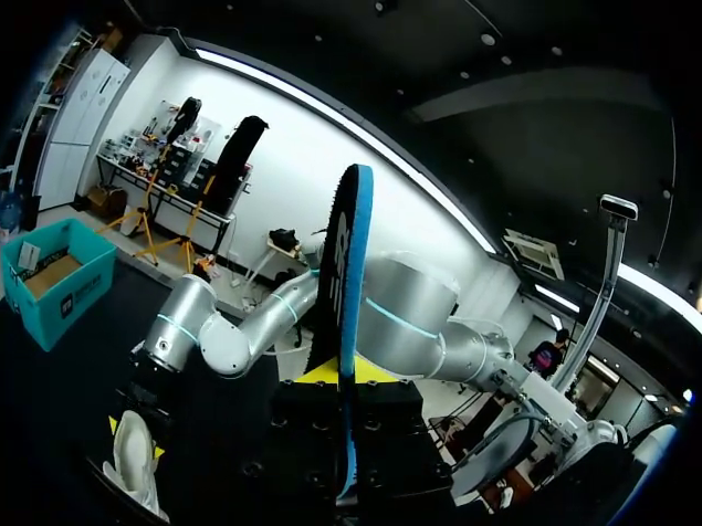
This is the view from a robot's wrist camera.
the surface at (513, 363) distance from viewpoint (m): 0.43
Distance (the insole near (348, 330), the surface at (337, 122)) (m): 3.23
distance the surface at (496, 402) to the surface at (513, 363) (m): 0.54
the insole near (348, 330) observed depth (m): 0.09
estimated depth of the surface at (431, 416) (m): 2.19
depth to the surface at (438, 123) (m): 2.61
